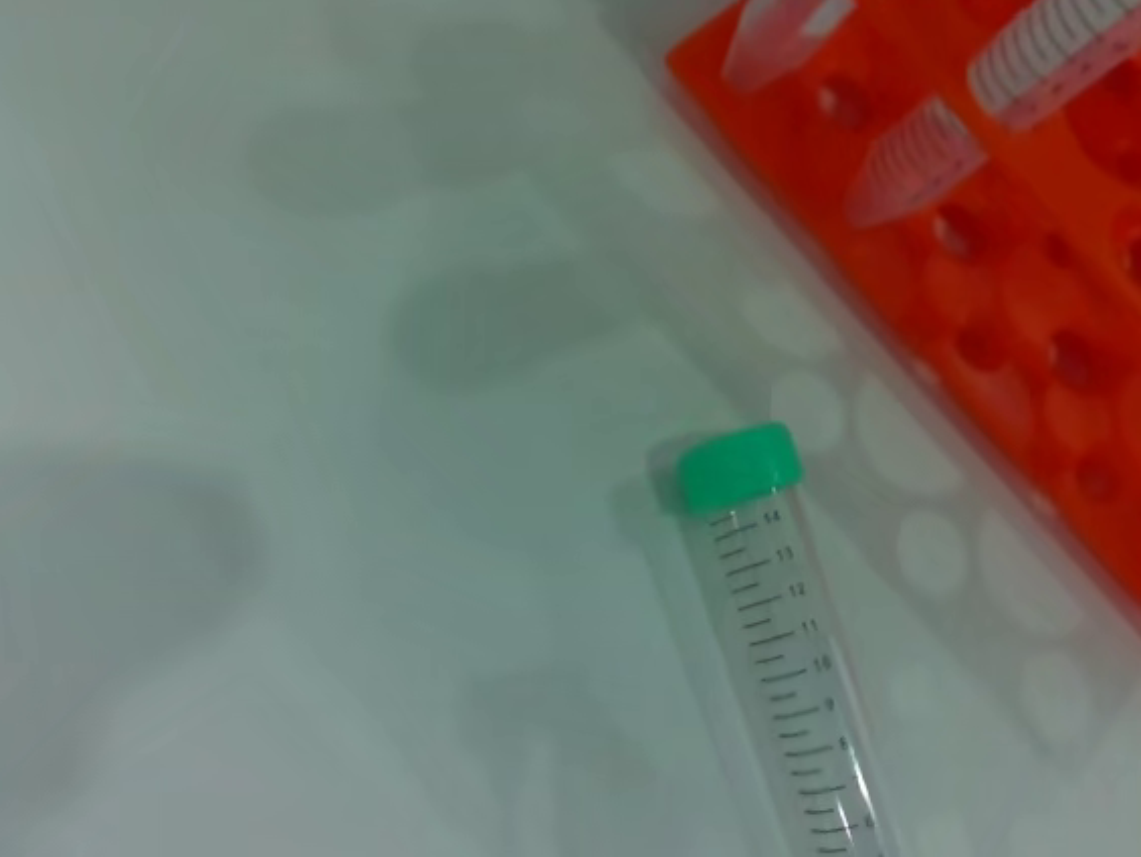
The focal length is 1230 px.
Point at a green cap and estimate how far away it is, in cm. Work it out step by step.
Position in the image: (738, 467)
Opposite edges: (682, 487), (797, 448)
Span in pixels = √((797 - 682)² + (487 - 448)²) = 121 px
Physical span ≈ 2.1 cm
Depth = focal length · physical span / span in pixels = 1230 · 2.1 / 121 = 21.3 cm
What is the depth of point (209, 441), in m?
0.196
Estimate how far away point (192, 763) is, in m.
0.181
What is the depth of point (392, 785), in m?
0.191
